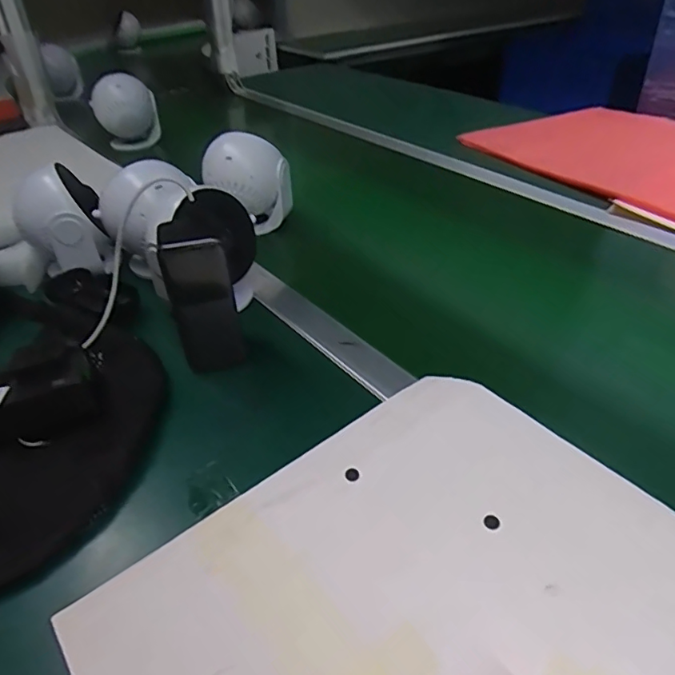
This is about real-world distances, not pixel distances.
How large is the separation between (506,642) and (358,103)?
5.231 ft

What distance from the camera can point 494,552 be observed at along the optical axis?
13.92 inches

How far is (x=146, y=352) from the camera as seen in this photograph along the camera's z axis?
507 millimetres

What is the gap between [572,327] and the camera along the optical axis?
1370 millimetres

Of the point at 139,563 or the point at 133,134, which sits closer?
the point at 139,563

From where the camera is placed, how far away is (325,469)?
1.338 ft

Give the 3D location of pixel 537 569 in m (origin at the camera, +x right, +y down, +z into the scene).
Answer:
(0.125, 0.145, 0.341)

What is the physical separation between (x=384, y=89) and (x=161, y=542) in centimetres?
159.8

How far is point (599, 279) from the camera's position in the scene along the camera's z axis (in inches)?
50.83

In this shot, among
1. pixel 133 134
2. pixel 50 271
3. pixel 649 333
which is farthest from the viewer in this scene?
pixel 649 333

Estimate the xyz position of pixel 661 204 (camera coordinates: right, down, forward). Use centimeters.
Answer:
(51.8, -21.3, 86.8)

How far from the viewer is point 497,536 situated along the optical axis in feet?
1.185

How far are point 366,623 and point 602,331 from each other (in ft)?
3.893

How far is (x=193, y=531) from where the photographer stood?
374 millimetres

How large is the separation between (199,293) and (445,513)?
10.28 inches

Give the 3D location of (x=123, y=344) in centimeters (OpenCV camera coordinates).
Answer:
(-20.3, 0.6, 51.6)

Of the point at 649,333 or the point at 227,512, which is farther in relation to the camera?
the point at 649,333

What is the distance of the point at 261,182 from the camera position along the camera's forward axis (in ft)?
2.220

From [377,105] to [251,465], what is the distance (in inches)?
59.01

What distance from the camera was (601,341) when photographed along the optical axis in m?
1.323

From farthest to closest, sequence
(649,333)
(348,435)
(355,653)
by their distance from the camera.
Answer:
1. (649,333)
2. (348,435)
3. (355,653)

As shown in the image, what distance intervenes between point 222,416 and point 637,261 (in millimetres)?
1103

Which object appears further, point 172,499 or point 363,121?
point 363,121
